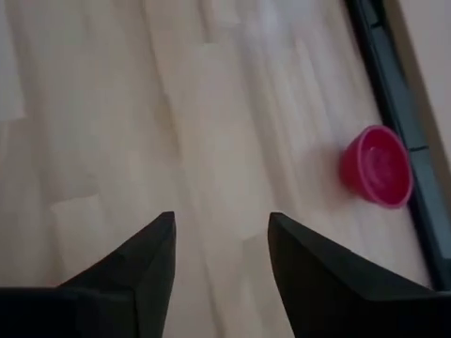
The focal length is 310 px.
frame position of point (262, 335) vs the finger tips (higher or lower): lower
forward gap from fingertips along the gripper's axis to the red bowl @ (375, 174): 0.32 m
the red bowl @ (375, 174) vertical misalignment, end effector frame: 0.10 m down
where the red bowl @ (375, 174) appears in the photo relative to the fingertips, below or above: above
